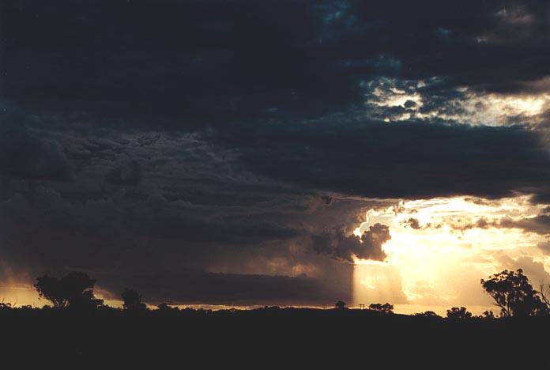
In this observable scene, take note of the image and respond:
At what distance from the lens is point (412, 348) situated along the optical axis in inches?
1615

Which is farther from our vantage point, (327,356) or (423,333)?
(423,333)

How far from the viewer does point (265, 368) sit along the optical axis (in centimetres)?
3522

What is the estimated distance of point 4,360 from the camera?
109ft

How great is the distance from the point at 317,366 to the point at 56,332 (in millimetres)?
16489

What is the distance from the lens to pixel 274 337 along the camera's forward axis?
42188mm

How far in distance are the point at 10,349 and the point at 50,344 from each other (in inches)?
89.2

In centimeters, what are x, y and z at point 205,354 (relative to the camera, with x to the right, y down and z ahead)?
(-409, 992, 3700)

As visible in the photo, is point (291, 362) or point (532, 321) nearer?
point (291, 362)

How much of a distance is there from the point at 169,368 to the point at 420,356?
15582mm

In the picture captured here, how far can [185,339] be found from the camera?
132 feet

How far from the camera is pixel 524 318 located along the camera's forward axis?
1934 inches

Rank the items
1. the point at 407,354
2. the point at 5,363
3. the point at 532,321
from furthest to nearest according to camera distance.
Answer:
the point at 532,321 > the point at 407,354 > the point at 5,363

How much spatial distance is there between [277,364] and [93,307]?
62.8 ft

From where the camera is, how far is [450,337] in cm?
4369

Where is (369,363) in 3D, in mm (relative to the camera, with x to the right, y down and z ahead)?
(5550, 10472, 37156)

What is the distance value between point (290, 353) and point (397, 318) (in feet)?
50.1

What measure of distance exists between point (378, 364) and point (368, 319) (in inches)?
486

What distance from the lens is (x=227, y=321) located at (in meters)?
46.2

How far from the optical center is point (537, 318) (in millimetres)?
47812

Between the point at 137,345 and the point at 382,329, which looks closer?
the point at 137,345

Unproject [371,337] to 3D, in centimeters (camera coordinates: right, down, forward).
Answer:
(662, 1048, 4356)

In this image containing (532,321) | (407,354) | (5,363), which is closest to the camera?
(5,363)
